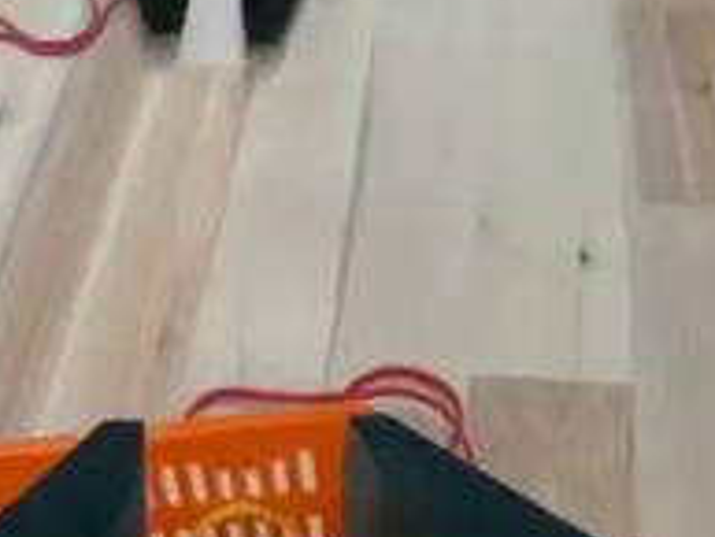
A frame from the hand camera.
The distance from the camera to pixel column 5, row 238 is 42.8 cm.
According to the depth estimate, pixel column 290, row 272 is 40.9 cm from the camera.
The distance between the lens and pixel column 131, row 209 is 43.3 cm.
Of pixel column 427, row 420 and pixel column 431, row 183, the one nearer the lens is pixel column 427, row 420.
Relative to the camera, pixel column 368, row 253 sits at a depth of 41.2 cm.
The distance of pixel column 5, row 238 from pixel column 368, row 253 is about 13.3 cm.
